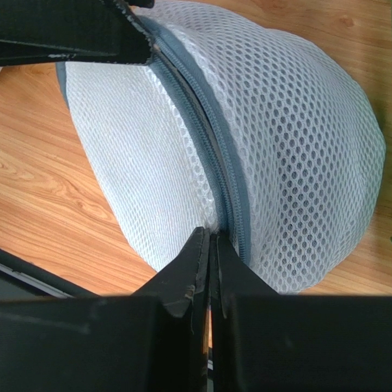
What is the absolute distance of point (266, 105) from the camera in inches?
5.24

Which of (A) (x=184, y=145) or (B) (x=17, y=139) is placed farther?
(B) (x=17, y=139)

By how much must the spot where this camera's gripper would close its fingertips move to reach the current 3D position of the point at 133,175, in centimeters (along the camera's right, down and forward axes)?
(-3.8, -2.7, 2.9)

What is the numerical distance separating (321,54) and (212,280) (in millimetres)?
149

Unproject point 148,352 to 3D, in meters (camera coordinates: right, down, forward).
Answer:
(-0.005, 0.015, 0.035)

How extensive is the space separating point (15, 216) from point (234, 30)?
27.9 cm

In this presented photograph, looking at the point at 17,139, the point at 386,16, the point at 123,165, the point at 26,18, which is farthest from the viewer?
the point at 17,139

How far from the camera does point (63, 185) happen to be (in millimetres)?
311

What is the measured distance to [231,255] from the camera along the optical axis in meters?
0.110

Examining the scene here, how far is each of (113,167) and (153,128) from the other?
0.176 feet

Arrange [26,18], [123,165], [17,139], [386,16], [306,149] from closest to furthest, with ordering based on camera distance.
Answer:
[26,18] → [306,149] → [123,165] → [386,16] → [17,139]

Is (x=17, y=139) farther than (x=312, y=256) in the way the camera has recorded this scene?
Yes

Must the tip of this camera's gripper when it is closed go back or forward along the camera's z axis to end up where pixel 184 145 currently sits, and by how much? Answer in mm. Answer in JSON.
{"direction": "back", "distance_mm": 20}

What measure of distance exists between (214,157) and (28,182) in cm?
25.4

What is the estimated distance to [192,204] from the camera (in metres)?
0.143

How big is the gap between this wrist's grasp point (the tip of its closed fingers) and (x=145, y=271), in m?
0.164

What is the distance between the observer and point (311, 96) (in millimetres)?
148

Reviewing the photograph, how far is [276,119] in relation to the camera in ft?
0.446

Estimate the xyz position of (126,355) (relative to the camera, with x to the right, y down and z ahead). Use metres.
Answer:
(-0.006, 0.014, 0.031)

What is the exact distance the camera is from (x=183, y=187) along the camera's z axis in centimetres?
14.5

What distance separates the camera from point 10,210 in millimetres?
336

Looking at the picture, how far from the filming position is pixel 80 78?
17.6 cm

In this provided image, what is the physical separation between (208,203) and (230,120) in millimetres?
31

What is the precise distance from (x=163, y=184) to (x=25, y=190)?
0.715 ft

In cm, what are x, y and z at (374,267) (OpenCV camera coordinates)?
(12.4, 5.0, 23.6)

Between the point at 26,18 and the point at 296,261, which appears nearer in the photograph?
the point at 26,18

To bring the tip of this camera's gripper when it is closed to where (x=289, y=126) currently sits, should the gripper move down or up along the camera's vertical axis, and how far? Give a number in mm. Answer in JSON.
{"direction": "up", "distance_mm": 45}
